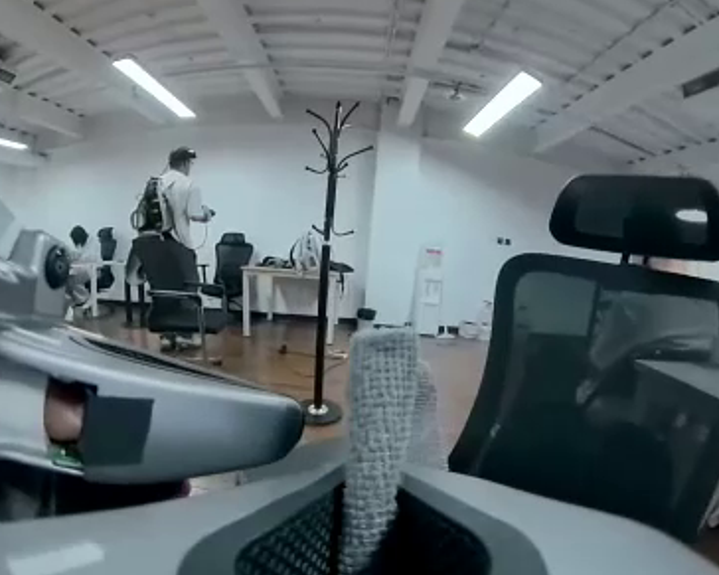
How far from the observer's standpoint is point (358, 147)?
11.880 ft

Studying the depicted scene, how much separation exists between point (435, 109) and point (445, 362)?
3187 mm

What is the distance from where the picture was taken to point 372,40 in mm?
2351

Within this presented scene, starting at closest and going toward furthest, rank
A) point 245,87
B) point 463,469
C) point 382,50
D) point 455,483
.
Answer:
point 455,483 < point 463,469 < point 382,50 < point 245,87

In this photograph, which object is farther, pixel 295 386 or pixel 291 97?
pixel 291 97

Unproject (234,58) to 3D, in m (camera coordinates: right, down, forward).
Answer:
(-1.160, -2.115, 2.314)

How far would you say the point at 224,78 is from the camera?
298.7 cm

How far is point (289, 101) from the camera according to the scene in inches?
137.75

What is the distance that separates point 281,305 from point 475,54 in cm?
349.9

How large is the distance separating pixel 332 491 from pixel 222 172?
4162mm

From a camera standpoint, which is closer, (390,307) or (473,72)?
(473,72)

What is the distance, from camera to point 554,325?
49.2 centimetres

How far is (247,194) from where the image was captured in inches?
140.82

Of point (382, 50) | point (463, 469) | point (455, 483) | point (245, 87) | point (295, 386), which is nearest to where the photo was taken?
point (455, 483)

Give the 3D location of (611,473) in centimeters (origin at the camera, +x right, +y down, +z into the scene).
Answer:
(39.6, 28.6, 32.6)

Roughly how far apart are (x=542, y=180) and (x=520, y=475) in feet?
14.559

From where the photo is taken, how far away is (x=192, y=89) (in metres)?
3.147

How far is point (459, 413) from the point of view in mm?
1764

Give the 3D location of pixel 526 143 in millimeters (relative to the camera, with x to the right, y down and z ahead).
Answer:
(2305, -2070, 3665)

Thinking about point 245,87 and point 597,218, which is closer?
point 597,218

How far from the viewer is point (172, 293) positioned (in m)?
1.656

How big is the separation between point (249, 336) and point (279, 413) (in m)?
3.121

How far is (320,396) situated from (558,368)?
1.399 m
